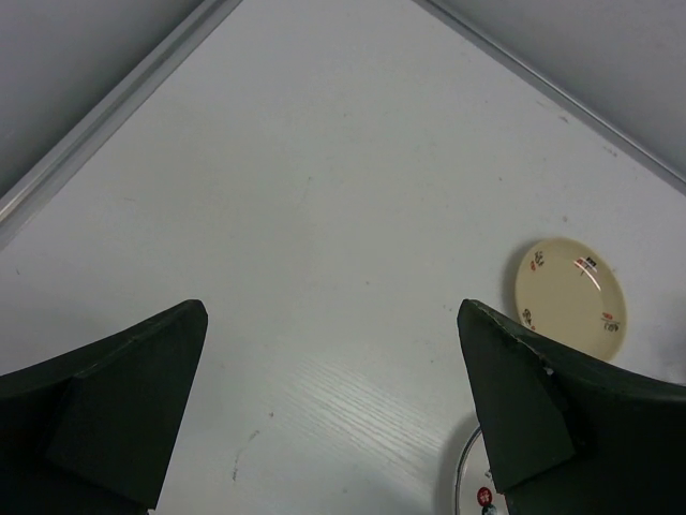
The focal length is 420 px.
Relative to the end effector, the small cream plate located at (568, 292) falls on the right.
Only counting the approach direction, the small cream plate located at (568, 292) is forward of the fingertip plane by 19.3 centimeters.
